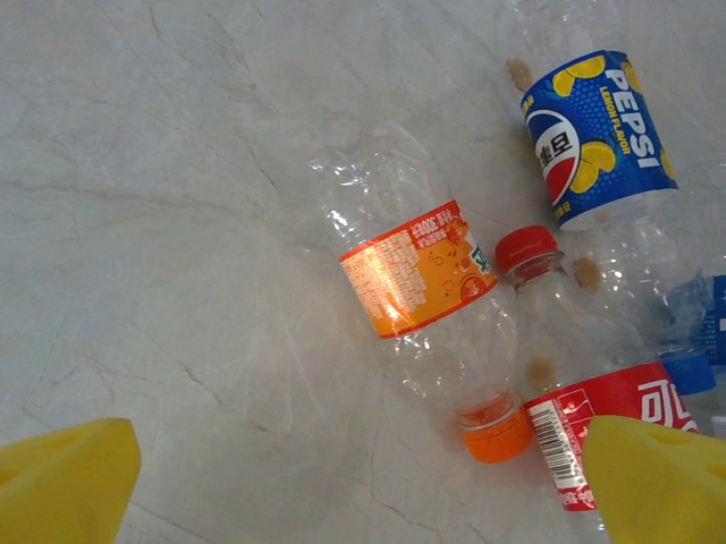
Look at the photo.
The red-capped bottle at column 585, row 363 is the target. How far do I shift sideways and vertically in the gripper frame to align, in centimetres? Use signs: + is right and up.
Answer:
(11.8, -7.0)
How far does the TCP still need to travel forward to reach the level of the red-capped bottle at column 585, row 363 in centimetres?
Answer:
11.7
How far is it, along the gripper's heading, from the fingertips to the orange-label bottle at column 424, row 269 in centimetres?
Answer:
9.2
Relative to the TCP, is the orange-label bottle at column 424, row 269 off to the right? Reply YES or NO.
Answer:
YES
